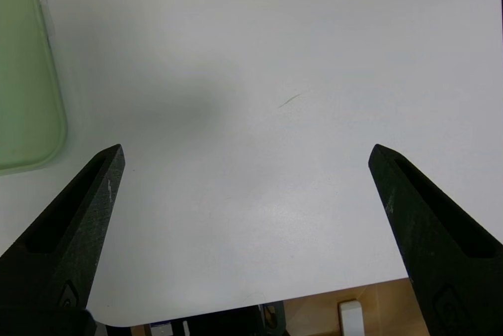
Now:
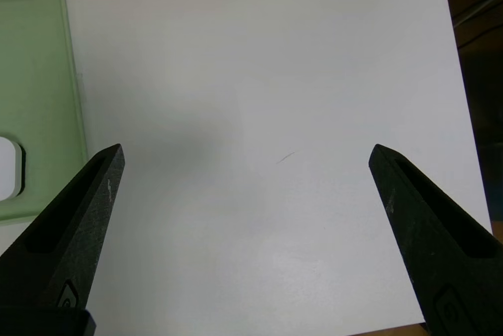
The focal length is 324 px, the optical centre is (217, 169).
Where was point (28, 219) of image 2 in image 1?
[3, 173]
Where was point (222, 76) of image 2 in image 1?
[216, 2]
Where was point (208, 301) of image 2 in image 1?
[202, 256]
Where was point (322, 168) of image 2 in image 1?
[329, 113]
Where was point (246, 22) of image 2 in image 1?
out of view
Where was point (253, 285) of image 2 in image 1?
[250, 239]
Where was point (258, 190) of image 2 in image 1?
[257, 138]
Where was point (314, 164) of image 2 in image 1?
[321, 108]
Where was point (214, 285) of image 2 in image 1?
[209, 240]
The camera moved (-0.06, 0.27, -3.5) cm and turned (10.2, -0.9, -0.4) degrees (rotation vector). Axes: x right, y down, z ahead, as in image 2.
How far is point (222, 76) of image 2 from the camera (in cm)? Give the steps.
Match in image 1: (216, 2)
Lens distortion: small
Without the rotation = (216, 2) rotated by (-10.2, 0.9, 0.4) degrees = (222, 70)
Parallax in y = 70 - 76 = -6 px, too small to triangulate
Estimated depth ≈ 34.1 cm
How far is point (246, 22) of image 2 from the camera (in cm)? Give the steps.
Match in image 1: out of view, so can't triangulate
Estimated depth ≈ 34.5 cm
